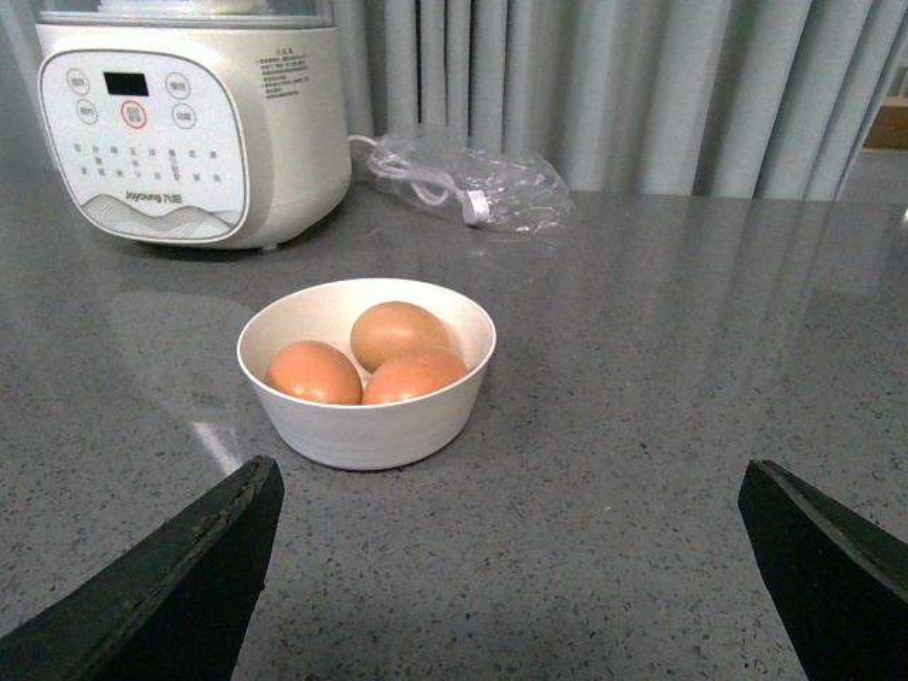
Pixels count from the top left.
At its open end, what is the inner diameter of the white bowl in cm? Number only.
11.3
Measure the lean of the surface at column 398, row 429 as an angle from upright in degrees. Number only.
15
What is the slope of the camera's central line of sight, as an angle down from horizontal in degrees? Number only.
30
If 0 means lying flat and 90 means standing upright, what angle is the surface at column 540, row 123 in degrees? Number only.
90
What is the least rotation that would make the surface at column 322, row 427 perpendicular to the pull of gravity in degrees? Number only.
73
